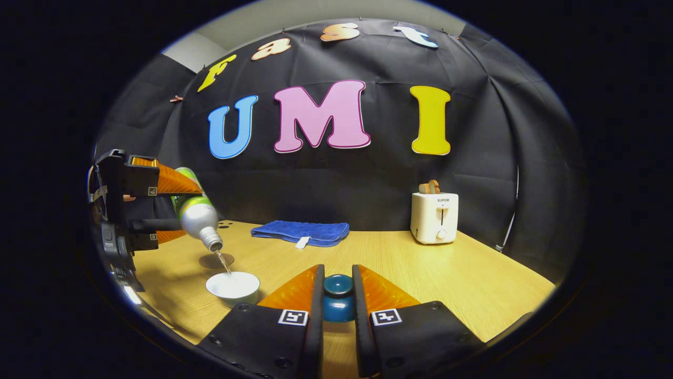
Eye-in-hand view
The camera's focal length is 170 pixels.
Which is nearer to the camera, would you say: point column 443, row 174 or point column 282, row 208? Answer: point column 443, row 174
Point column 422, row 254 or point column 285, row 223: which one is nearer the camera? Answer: point column 422, row 254
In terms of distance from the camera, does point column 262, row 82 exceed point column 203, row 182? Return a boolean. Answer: false
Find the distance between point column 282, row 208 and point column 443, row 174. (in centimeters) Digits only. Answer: 68.4
